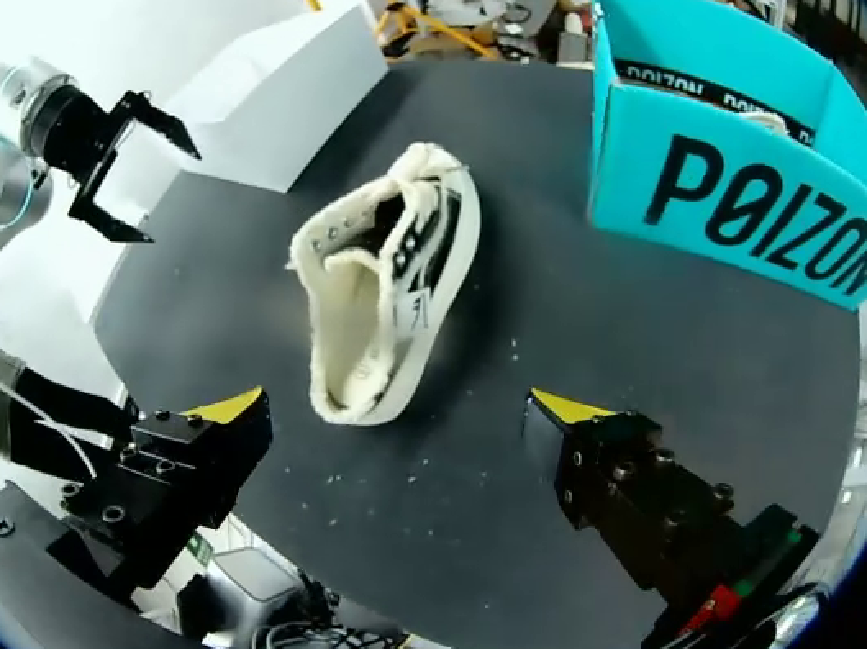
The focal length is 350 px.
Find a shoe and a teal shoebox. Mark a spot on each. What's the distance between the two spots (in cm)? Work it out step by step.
Shoe: at (382, 259), depth ≈ 21.3 cm
Teal shoebox: at (687, 166), depth ≈ 16.8 cm
Gap in the image plane ≈ 21.9 cm
Depth gap = 21.3 - 16.8 = 4.5 cm
Straight-line distance = √(gap in the image plane² + depth gap²) = √(21.9² + 4.5²) = 22.4 cm
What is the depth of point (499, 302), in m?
0.282
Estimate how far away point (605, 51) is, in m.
0.170
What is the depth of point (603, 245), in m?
0.271
